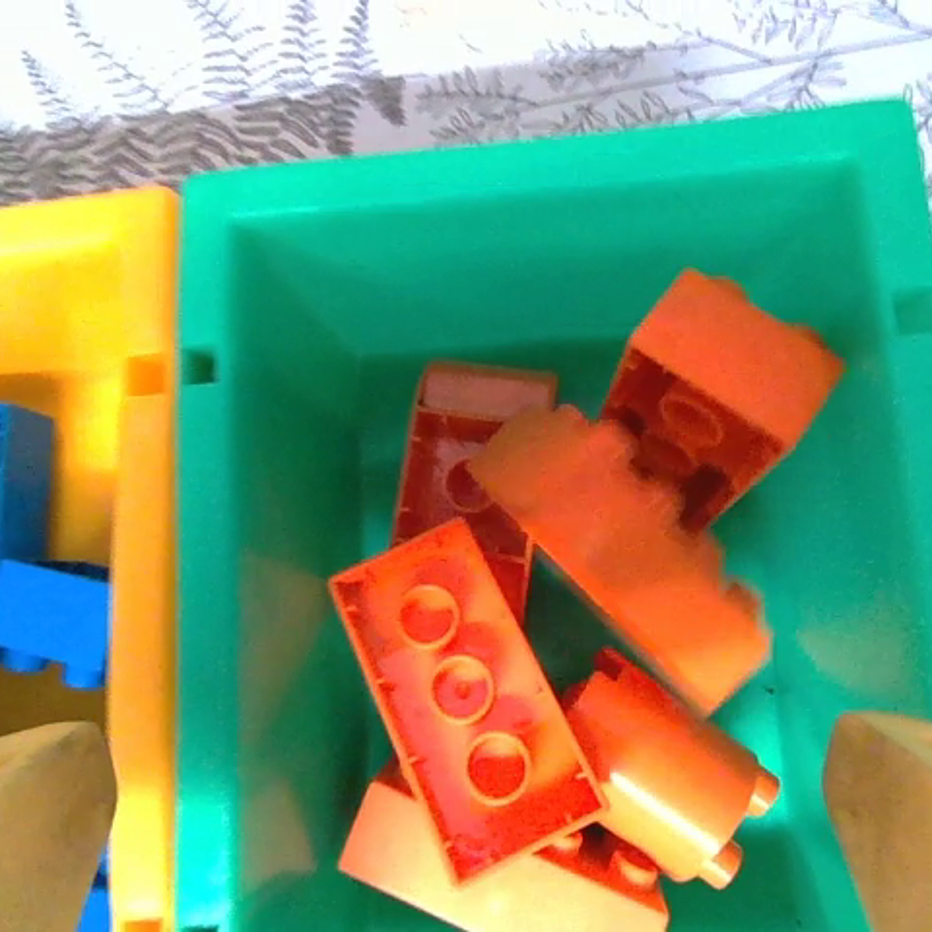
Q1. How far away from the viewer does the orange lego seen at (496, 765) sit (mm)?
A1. Approx. 143mm

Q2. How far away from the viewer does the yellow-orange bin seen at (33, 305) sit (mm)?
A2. Approx. 156mm

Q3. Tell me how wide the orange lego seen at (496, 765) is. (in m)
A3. Approx. 0.031m

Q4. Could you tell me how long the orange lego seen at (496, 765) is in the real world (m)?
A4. Approx. 0.062m

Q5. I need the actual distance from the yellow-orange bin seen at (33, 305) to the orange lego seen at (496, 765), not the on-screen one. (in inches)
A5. Approx. 5.2in

